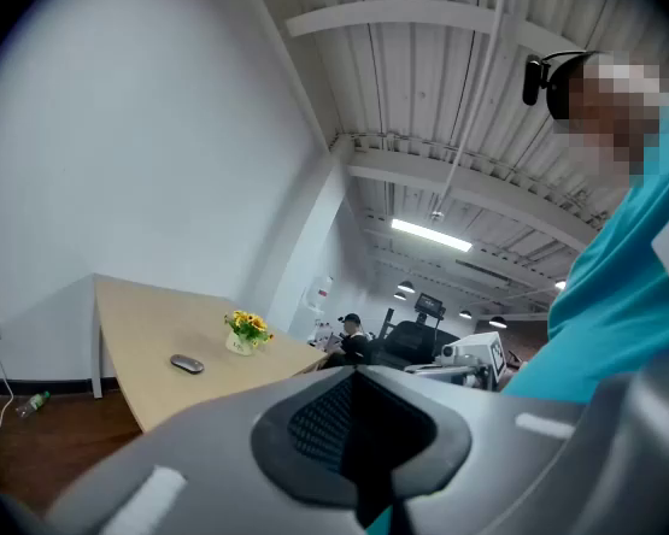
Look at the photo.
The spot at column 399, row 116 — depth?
1.46 meters
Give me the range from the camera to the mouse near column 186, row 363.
0.42 meters
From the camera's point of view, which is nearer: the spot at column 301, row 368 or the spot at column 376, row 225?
the spot at column 301, row 368
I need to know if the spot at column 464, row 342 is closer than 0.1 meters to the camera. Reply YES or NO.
NO
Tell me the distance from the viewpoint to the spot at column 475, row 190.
1.50 meters
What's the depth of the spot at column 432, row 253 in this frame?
3.72 meters
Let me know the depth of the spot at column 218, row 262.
1.27 meters
